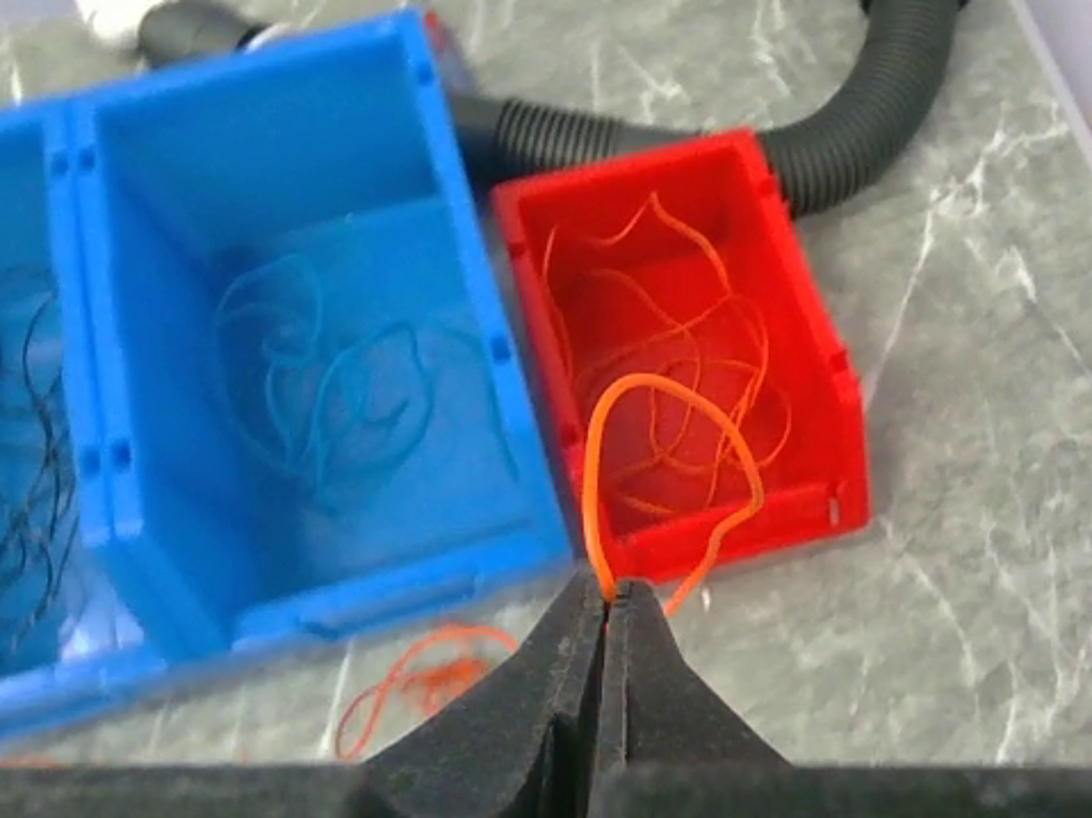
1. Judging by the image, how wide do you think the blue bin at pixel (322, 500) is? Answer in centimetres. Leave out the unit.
15.1
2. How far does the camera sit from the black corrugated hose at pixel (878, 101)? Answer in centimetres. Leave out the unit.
49.5
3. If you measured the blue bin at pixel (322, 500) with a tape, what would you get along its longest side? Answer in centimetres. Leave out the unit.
24.6
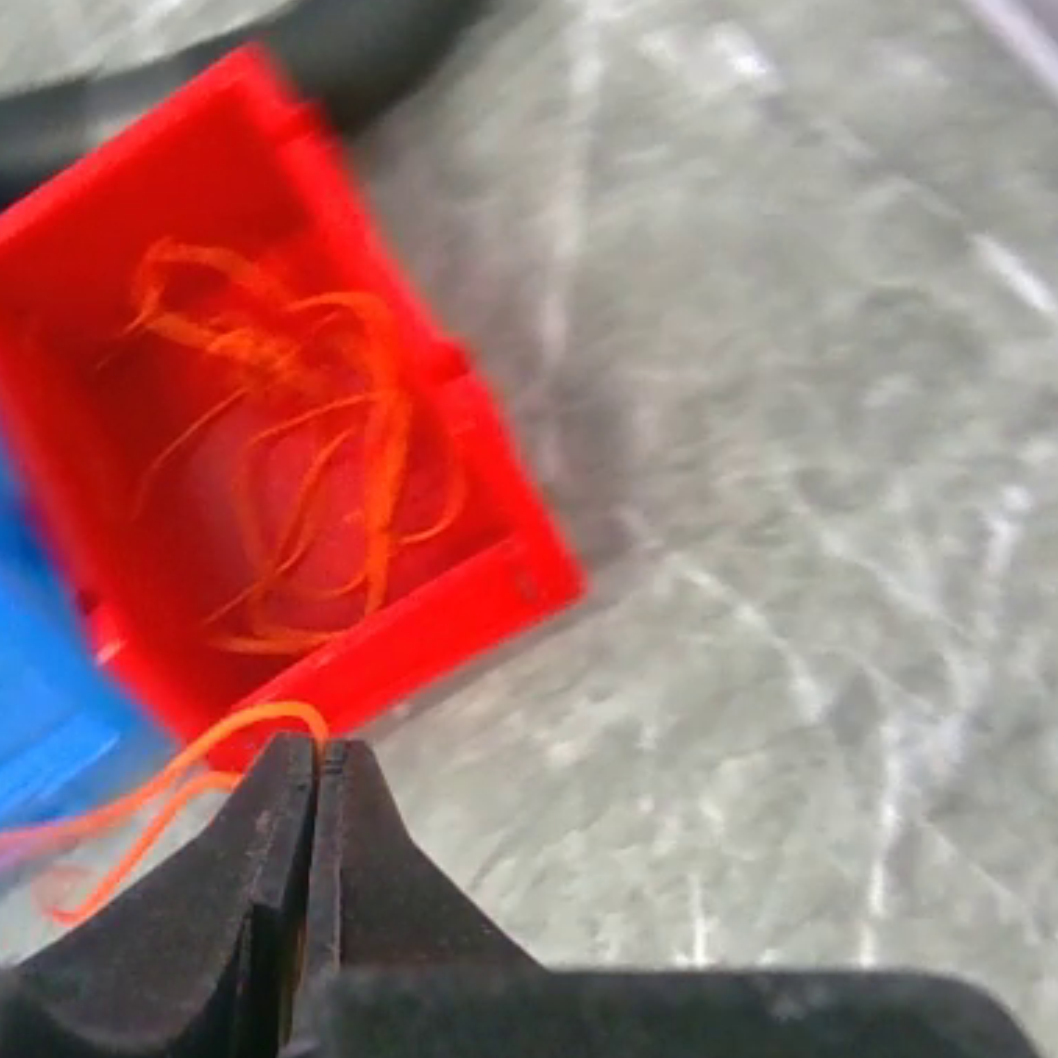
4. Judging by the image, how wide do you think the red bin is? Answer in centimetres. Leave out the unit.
12.0
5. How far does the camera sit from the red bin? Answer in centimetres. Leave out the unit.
39.1
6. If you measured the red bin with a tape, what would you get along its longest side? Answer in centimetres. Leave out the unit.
18.2
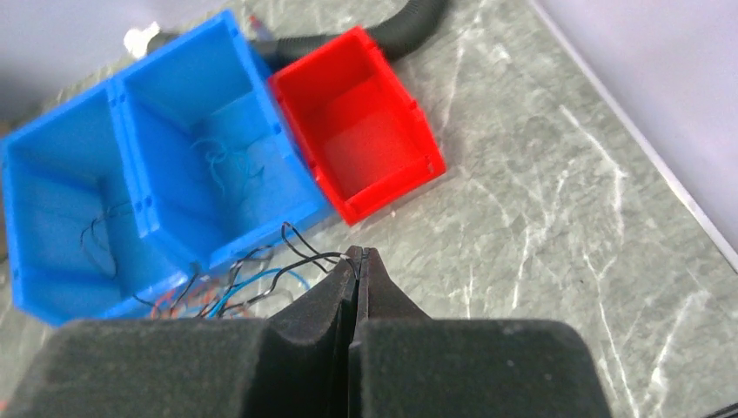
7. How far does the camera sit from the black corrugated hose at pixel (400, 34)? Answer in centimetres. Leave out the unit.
45.0
